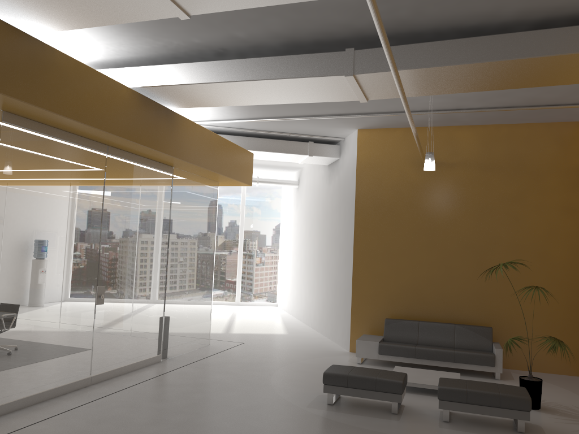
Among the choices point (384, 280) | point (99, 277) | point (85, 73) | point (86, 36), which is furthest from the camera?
point (384, 280)

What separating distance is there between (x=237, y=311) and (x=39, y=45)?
1164 cm

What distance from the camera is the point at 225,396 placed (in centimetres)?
654

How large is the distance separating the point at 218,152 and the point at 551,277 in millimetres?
6363

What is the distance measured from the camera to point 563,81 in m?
5.93

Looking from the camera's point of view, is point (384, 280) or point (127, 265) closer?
point (127, 265)

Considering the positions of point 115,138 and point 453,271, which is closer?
point 115,138

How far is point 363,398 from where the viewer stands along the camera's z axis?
22.1 feet

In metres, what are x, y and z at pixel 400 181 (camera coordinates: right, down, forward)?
(2.20, -0.71, 9.92)

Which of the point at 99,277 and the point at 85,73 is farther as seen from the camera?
the point at 99,277

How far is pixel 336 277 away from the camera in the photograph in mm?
11137

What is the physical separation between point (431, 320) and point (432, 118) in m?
3.80

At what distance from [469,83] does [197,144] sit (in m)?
4.40

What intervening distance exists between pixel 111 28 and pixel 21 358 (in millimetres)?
3994

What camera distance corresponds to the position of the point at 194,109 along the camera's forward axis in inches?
369

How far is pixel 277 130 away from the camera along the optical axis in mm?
10674

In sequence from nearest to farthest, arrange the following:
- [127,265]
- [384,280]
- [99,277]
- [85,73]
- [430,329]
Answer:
[85,73] → [99,277] → [127,265] → [430,329] → [384,280]

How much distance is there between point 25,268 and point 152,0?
3316 mm

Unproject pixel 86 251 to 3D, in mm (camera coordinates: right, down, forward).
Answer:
(-2689, 454, 6651)

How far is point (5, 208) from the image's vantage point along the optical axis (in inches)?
214

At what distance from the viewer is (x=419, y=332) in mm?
9154

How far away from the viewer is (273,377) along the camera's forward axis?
766 cm

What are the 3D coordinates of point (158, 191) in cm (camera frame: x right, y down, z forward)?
(-215, -41, 820)
